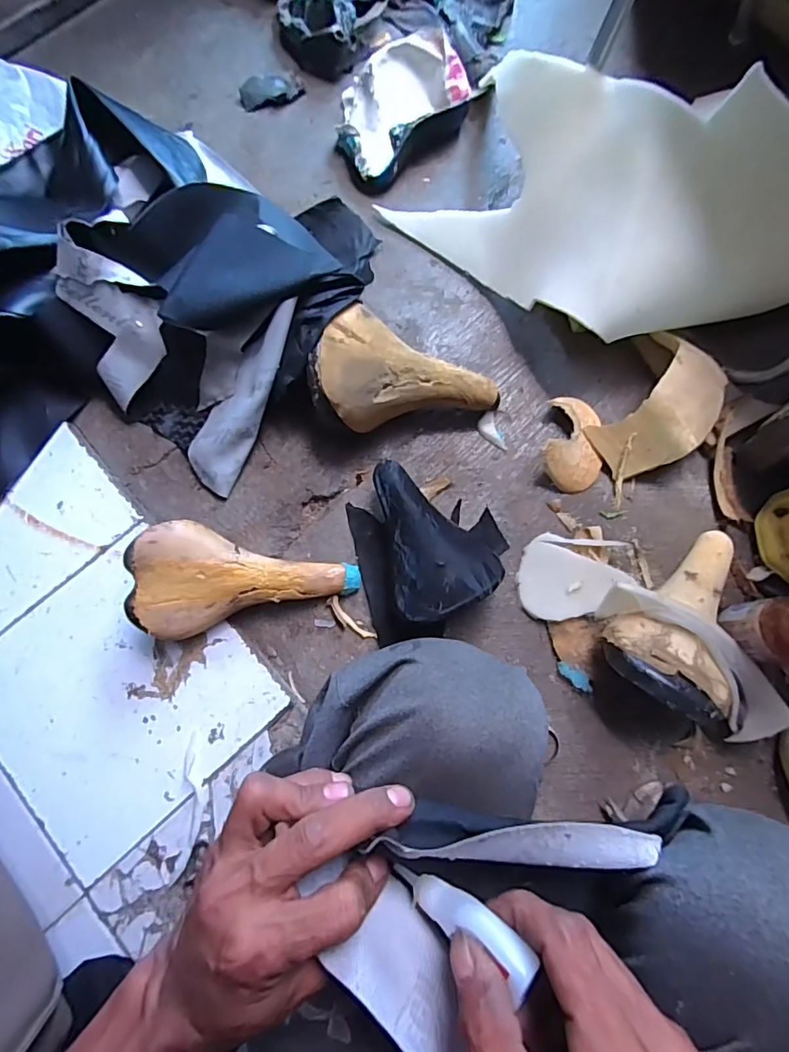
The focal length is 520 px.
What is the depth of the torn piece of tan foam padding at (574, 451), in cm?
65.0
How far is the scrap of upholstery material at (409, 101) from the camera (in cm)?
76.4
